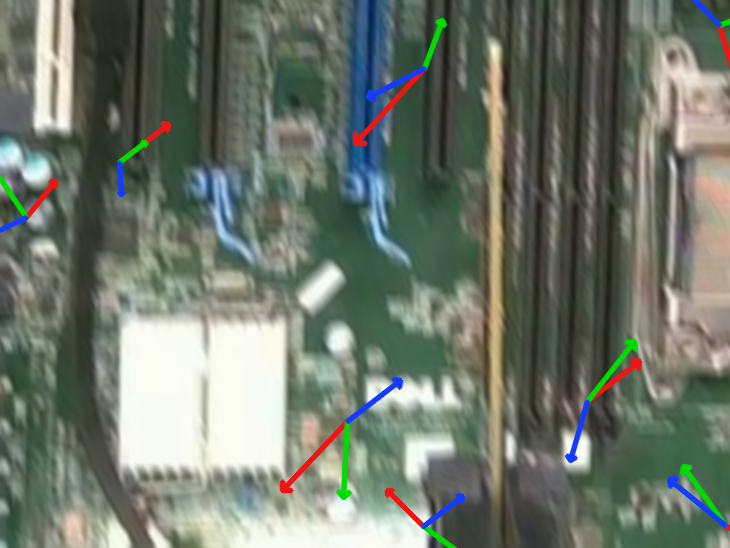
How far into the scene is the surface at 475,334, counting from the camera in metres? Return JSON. {"answer_m": 0.307}
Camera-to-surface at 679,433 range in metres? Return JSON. {"answer_m": 0.312}
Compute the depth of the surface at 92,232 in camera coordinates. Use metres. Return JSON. {"answer_m": 0.297}
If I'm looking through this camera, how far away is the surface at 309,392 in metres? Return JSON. {"answer_m": 0.308}
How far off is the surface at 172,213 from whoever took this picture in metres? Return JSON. {"answer_m": 0.302}
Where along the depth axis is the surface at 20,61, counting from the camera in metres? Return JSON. {"answer_m": 0.295}
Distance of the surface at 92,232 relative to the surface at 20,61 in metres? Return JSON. {"answer_m": 0.050}
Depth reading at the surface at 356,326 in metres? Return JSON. {"answer_m": 0.306}
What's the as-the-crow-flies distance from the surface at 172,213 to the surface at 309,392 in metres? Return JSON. {"answer_m": 0.062}
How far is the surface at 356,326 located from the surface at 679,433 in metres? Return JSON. {"answer_m": 0.098}
